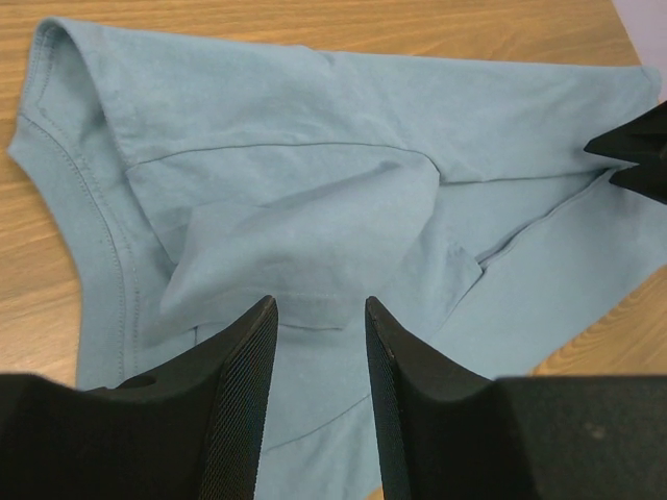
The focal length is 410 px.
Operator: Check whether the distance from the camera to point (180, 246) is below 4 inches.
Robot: No.
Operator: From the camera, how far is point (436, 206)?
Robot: In camera coordinates, point (436, 206) has a depth of 12.9 inches.
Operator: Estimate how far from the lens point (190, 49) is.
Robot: The camera sees point (190, 49) at a depth of 10.1 inches.
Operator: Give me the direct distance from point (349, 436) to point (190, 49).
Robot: Point (349, 436) and point (190, 49) sit about 10.4 inches from each other.
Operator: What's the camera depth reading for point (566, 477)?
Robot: The distance from the camera to point (566, 477) comes out to 1.1 inches.
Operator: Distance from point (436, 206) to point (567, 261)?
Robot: The estimated distance from point (436, 206) to point (567, 261) is 6.2 inches.
